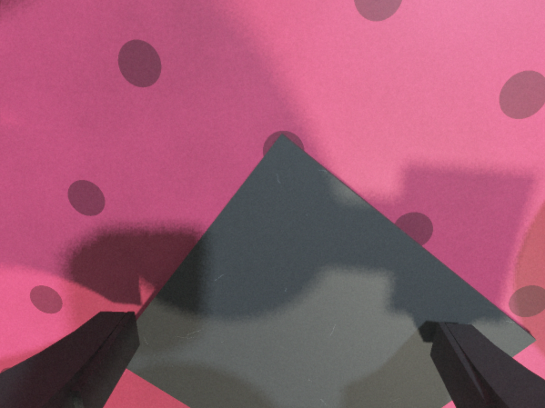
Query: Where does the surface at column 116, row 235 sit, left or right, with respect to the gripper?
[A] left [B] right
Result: [A]
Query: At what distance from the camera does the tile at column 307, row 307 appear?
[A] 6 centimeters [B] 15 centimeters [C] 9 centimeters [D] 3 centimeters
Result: [C]
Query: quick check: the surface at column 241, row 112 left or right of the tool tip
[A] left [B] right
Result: [A]
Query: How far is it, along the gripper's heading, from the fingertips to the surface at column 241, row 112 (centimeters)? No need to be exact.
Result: 1 centimeter
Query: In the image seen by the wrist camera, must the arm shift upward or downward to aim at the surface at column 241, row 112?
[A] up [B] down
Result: [A]
